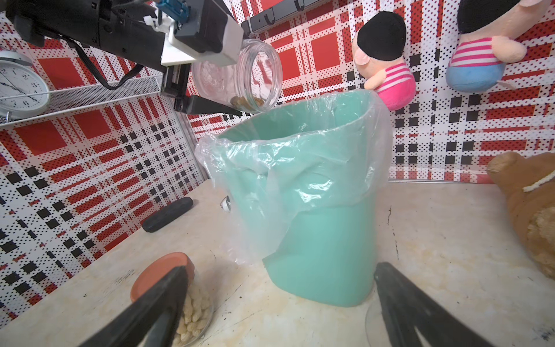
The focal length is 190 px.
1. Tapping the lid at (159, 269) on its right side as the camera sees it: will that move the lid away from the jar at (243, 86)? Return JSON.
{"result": "yes"}
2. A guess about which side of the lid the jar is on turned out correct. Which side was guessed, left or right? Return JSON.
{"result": "right"}
